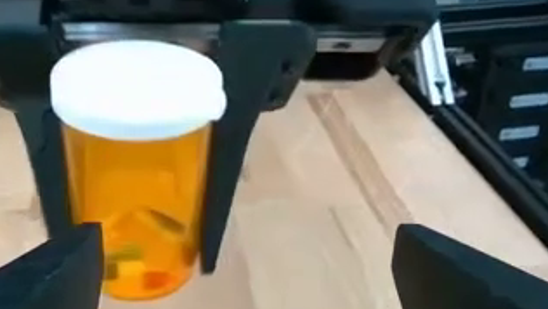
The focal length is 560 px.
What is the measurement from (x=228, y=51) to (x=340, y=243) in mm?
215

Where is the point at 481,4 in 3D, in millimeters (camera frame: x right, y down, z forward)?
(223, -165, 657)

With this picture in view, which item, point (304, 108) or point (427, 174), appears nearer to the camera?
point (427, 174)

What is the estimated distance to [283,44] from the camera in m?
0.186

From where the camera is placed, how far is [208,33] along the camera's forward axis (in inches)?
7.81

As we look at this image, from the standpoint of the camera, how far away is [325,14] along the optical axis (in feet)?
0.634

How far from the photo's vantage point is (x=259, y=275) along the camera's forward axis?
1.121 ft

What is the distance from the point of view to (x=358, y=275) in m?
0.348

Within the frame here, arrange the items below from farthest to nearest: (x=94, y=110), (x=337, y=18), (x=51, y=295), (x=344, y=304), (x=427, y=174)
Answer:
1. (x=427, y=174)
2. (x=344, y=304)
3. (x=337, y=18)
4. (x=94, y=110)
5. (x=51, y=295)

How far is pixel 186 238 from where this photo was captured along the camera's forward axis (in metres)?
0.165

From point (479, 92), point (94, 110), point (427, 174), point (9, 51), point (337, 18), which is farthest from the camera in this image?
point (479, 92)

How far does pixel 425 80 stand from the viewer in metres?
0.528

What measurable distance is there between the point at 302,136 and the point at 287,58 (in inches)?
11.11

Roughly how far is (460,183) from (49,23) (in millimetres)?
334

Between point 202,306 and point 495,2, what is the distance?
51.2cm

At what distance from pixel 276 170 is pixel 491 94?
324 millimetres

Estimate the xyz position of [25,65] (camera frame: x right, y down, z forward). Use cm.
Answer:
(-8.1, -2.9, 17.2)

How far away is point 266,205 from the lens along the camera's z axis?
0.396 m

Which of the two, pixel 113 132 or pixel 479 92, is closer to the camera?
pixel 113 132

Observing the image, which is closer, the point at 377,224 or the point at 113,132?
the point at 113,132

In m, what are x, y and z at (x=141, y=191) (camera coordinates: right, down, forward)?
(-0.036, 0.010, 0.148)

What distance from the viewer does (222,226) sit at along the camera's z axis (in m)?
0.183

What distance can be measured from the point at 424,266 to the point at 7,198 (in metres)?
0.358
